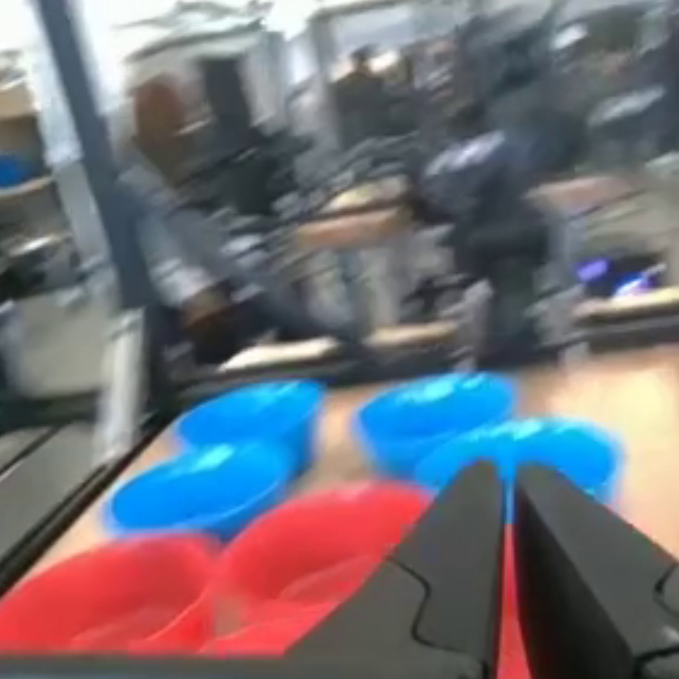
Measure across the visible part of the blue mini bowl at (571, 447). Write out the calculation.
Real size ≈ 11.3 cm
Edge pixels: (436, 451), (620, 462)
Size in pixels = √((620 − 436)² + (462 − 451)²) = 184 px
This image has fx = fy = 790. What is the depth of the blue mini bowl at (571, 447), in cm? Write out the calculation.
Distance from the camera = focal length × real size / size in pixels = 790 × 11.3 / 184 = 48.5 cm
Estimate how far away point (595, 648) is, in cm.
7.3
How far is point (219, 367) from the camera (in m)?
0.798
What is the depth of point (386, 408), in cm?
59.5
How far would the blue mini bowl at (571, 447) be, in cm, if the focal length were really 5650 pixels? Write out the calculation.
Distance from the camera = focal length × real size / size in pixels = 5650 × 11.3 / 184 = 347.0 cm
